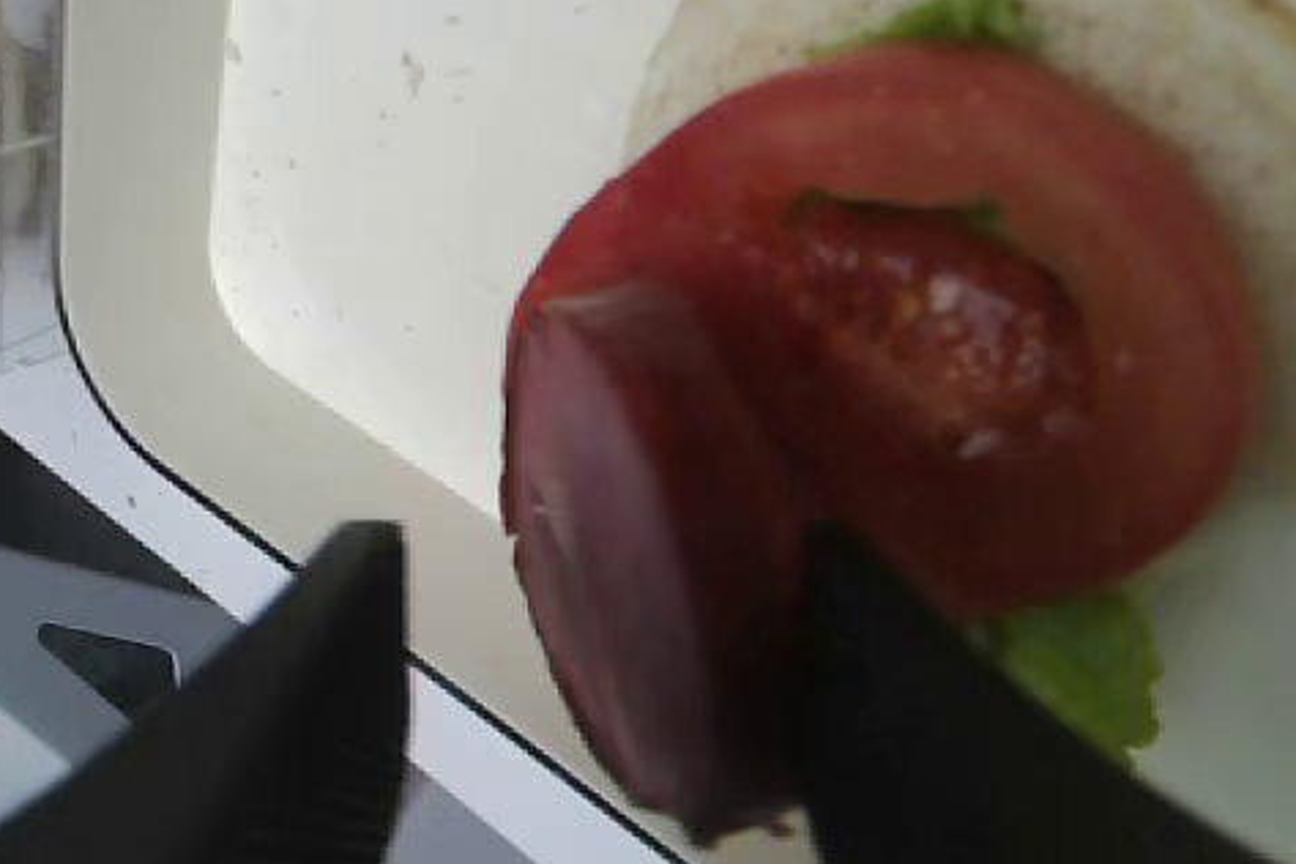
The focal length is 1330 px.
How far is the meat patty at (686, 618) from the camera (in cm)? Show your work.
Real size ≈ 4.8 cm
Opposite edges: (588, 292), (750, 826)
Size in the image = √((750 − 588)² + (826 − 292)²) = 558 px
Distance = focal length × real size / size in the image = 1330 × 4.8 / 558 = 11.4 cm
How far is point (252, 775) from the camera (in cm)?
7.8
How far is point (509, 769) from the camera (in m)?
0.239
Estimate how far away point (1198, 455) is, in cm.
12.1
